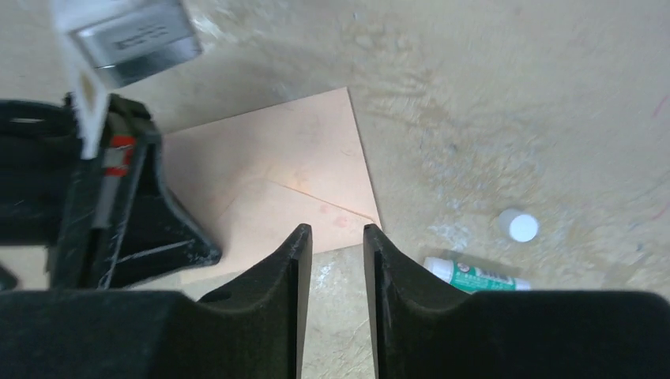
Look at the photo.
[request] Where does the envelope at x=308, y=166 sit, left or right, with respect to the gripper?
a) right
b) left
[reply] b
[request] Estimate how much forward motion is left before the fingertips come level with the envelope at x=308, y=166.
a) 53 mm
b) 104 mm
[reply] b
